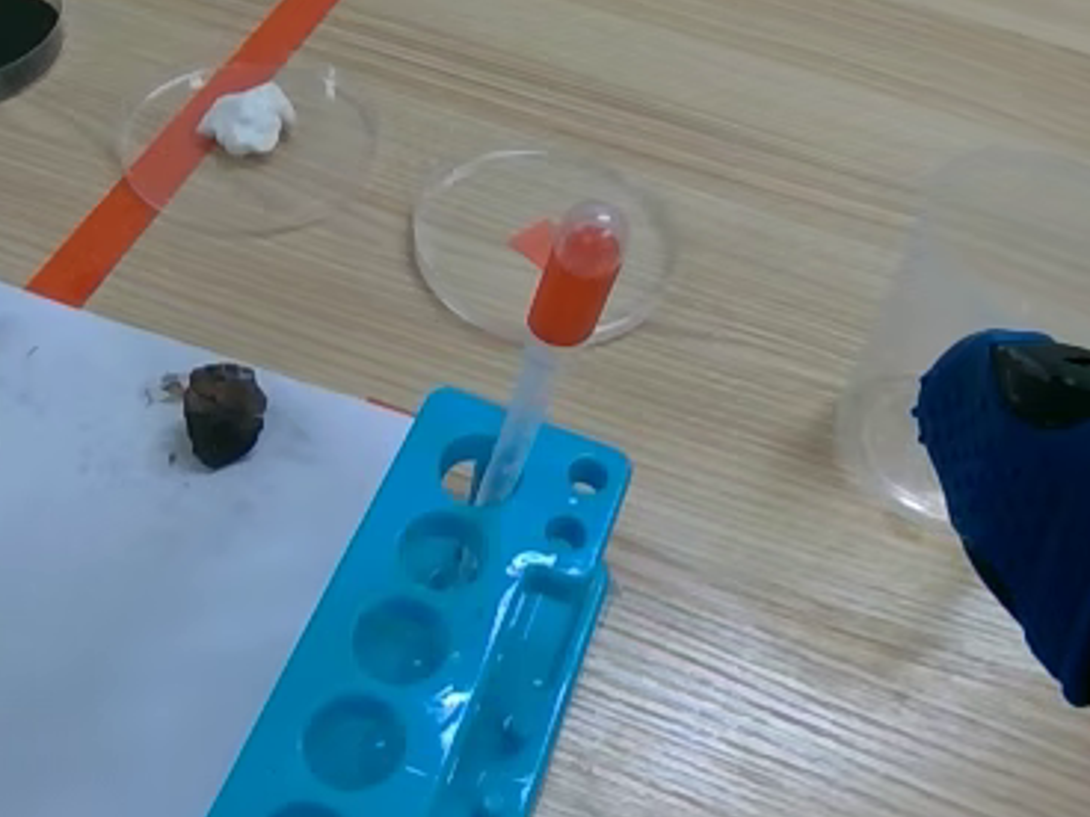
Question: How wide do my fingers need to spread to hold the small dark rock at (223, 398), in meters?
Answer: 0.022 m

